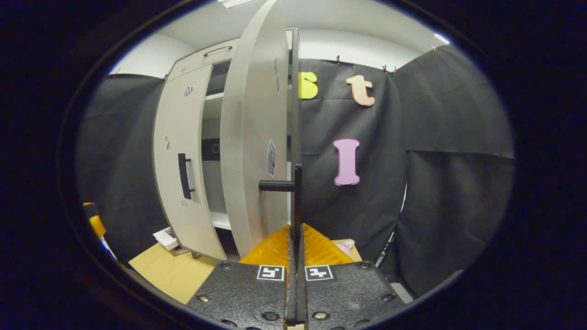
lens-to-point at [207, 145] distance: 19.1 cm.
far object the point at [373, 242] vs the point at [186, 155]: The point at [373, 242].
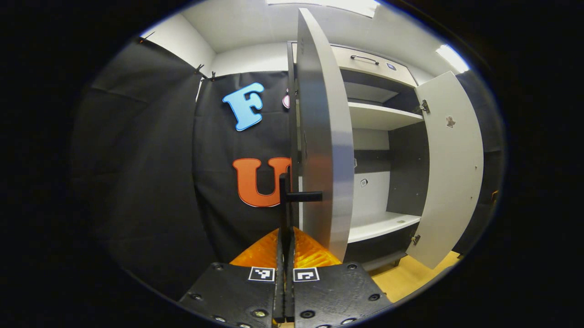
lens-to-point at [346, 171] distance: 10.7 cm.
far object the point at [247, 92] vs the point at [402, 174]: The point at [247, 92].
